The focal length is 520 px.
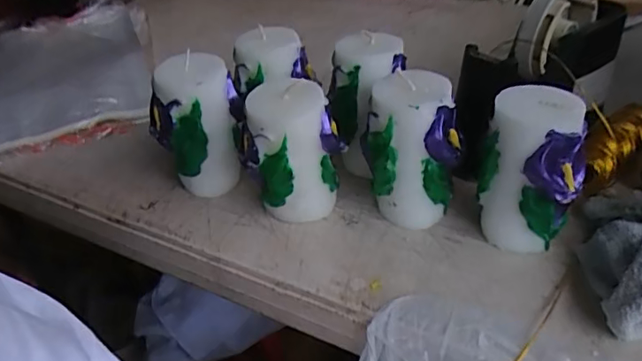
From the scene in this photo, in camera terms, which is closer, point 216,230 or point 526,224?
point 526,224

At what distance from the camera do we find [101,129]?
0.536 m

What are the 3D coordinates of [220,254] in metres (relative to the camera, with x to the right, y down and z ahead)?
(-0.074, 0.054, 0.382)

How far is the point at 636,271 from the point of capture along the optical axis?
29.5 centimetres

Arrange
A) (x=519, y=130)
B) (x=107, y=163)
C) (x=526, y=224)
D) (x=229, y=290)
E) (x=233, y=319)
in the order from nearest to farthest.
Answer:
(x=519, y=130), (x=526, y=224), (x=229, y=290), (x=107, y=163), (x=233, y=319)

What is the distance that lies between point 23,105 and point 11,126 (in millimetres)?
36

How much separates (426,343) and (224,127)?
8.73 inches

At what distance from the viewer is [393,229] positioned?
38.7cm

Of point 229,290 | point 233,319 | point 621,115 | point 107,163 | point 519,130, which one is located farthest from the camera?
point 233,319

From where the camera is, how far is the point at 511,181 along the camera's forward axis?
1.061ft

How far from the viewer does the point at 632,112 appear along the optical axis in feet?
1.432

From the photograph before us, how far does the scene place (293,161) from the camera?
35.4 cm

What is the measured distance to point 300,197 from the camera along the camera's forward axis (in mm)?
381

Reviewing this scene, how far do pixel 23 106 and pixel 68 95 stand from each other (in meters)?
0.050

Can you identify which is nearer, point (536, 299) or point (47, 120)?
point (536, 299)

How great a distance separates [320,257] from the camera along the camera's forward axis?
14.57 inches

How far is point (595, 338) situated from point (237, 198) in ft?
0.894

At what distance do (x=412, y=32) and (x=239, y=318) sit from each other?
445mm

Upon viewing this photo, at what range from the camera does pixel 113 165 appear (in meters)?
0.499

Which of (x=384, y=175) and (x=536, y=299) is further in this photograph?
(x=384, y=175)

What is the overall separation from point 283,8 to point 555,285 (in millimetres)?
637

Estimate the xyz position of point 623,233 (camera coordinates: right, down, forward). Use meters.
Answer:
(0.185, 0.032, 0.316)

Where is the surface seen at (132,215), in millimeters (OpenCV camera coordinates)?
(-155, 29, 426)
